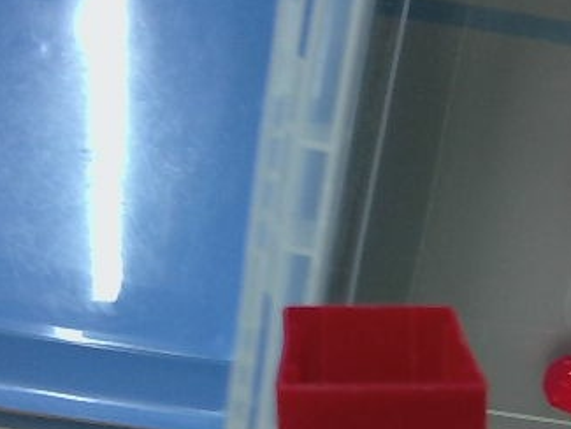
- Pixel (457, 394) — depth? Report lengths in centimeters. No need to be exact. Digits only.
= 13
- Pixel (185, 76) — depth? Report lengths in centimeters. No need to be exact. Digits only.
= 36
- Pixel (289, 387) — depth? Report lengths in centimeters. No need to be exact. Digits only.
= 13
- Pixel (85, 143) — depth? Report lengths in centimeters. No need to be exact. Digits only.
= 37
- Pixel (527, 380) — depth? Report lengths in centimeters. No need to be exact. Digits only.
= 41
